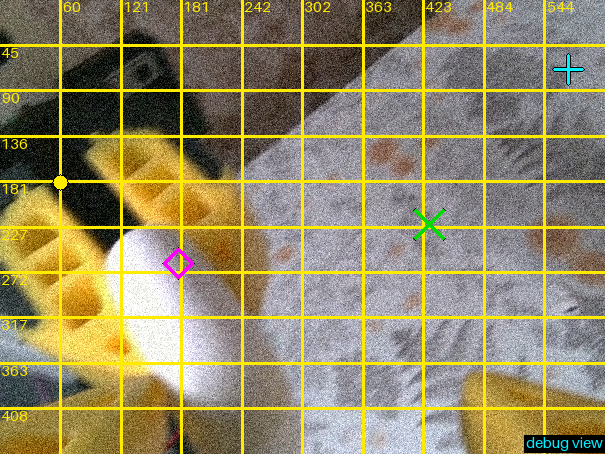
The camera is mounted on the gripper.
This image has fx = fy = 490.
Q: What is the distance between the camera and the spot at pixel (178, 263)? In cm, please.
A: 10.5 centimetres.
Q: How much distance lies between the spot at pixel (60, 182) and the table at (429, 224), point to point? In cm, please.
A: 38.0 centimetres.
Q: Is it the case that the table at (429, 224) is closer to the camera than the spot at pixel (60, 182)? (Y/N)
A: N.
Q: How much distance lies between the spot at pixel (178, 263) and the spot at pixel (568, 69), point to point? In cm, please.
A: 51.6 centimetres.
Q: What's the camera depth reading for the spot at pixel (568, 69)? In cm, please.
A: 48.7 centimetres.
